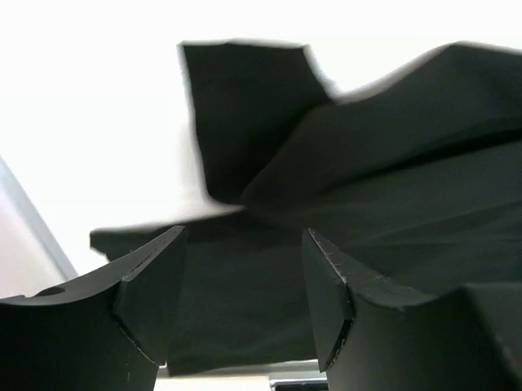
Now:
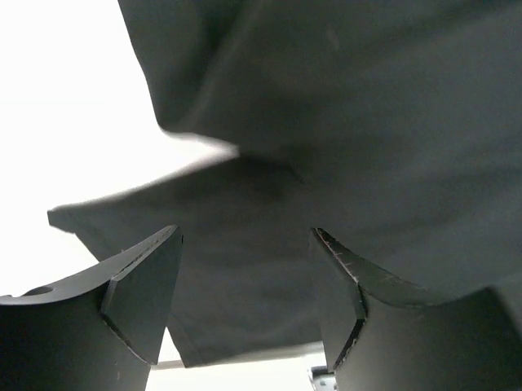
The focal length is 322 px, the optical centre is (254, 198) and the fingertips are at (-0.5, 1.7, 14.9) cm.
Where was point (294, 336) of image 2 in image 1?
[265, 355]
